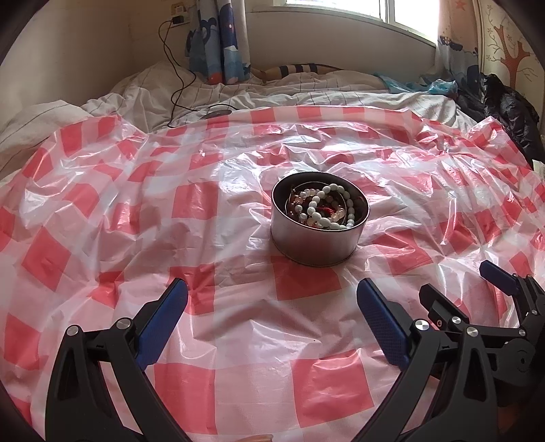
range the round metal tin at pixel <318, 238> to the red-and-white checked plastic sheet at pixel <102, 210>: 0.294 m
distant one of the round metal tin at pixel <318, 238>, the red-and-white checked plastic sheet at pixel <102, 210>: the red-and-white checked plastic sheet
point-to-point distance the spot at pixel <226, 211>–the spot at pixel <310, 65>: 0.962 m
